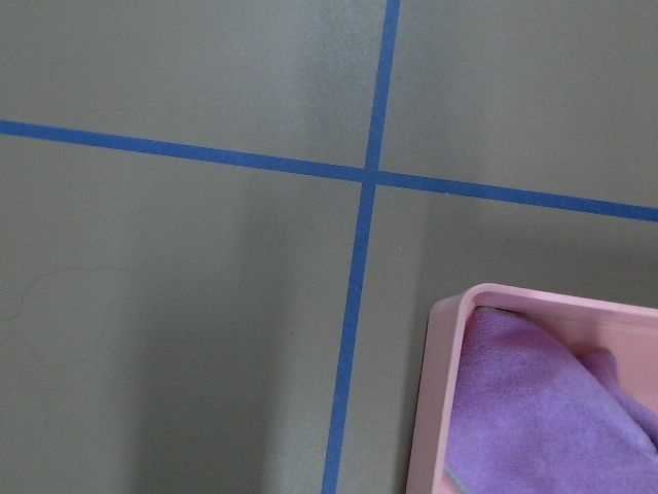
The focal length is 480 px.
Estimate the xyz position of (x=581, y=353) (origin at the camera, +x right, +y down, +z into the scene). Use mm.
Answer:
(177, 76, 334)

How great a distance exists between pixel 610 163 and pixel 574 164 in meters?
0.03

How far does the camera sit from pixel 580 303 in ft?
0.78

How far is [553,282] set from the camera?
1.133 feet

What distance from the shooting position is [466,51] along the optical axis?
35.9 cm

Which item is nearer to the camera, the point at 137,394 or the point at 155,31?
the point at 137,394

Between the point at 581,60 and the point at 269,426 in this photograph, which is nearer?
the point at 269,426

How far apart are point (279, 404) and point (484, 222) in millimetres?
197

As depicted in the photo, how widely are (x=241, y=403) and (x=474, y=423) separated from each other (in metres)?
0.16

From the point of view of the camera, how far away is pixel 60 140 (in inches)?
13.66

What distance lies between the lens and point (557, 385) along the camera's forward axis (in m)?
0.27

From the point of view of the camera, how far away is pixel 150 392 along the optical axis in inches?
13.11

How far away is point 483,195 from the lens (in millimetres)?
350

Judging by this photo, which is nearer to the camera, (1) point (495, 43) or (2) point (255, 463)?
(2) point (255, 463)

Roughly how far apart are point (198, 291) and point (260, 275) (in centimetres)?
4.5

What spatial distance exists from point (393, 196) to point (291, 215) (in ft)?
0.25

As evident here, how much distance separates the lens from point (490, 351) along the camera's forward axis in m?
0.31

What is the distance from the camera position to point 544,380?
0.28 m

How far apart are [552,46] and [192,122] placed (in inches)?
10.92

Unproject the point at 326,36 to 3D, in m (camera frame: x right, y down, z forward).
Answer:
(-0.003, -0.157, 0.358)

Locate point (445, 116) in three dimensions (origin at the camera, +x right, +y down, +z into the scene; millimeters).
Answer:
(86, -96, 354)
